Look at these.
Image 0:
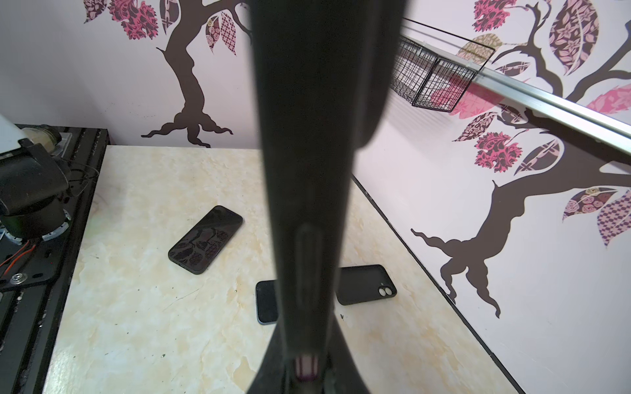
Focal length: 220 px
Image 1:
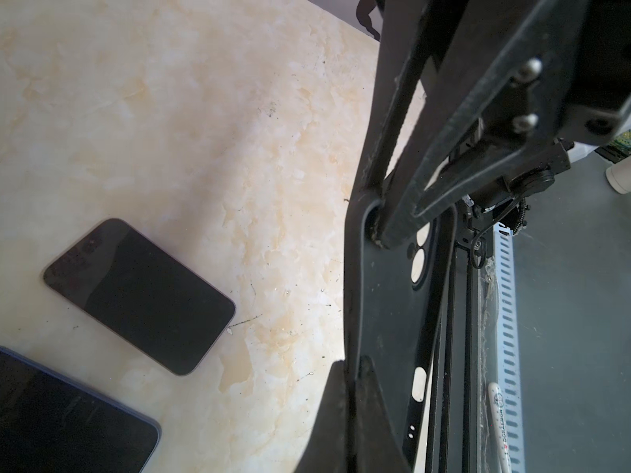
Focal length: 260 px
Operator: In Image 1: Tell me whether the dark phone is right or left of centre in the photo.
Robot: Left.
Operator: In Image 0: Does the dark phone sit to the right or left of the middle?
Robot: Left.
